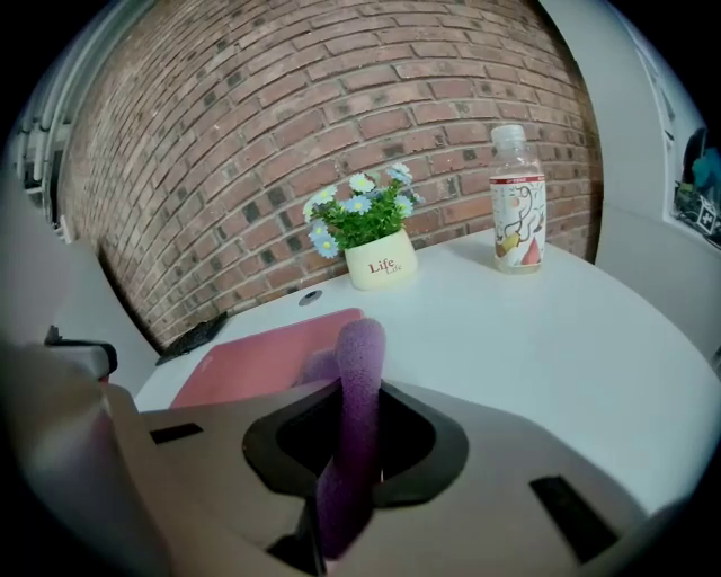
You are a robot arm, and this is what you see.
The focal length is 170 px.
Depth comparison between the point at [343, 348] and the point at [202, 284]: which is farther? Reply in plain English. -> It's the point at [202, 284].
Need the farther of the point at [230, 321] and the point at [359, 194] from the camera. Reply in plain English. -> The point at [230, 321] is deeper.
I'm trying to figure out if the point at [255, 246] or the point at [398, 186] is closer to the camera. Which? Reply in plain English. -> It's the point at [398, 186].
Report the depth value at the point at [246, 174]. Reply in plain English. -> That's 304 mm.
